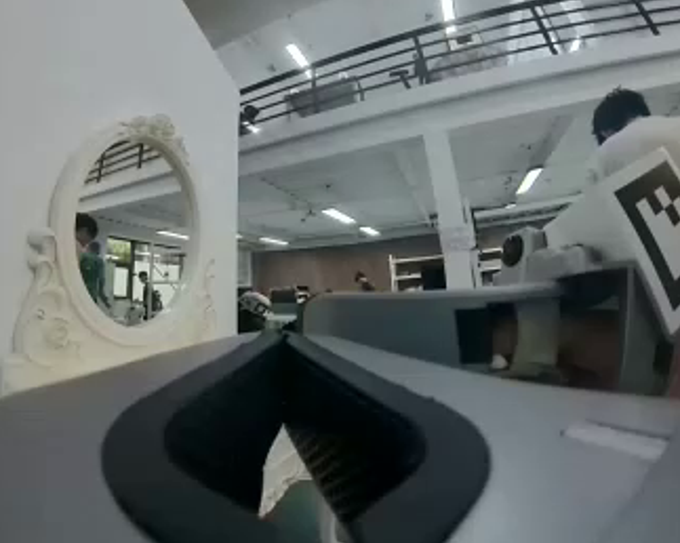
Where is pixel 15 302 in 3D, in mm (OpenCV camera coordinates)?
(-708, 121, 511)

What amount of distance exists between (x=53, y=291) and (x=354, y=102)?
370.3cm

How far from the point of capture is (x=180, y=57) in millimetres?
976

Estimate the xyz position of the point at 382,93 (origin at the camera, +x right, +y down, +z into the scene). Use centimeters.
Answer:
(57.5, -209.6, 343.8)

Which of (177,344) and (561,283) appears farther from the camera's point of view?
(177,344)

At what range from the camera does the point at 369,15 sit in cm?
433.8

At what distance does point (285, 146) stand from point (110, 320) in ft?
10.85

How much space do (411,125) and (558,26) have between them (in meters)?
2.23

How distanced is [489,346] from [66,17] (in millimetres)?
1166

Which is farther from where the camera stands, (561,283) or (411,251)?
(411,251)

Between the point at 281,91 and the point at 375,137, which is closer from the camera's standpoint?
the point at 375,137

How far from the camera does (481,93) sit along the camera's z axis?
112.19 inches

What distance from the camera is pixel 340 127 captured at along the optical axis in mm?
3280

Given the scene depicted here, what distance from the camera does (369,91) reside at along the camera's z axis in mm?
3458

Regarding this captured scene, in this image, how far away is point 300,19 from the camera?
4.31 metres

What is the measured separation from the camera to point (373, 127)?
3.19 m

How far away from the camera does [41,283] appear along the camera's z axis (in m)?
0.55
